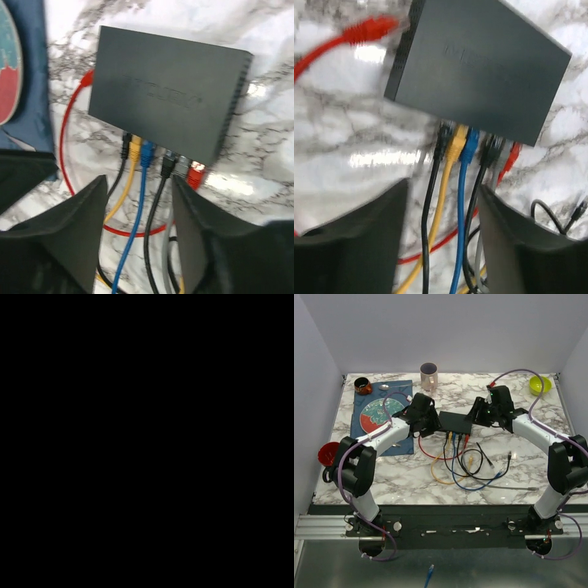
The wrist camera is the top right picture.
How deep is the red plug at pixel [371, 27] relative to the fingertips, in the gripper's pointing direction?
8.9 cm
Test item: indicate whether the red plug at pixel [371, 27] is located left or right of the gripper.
Left
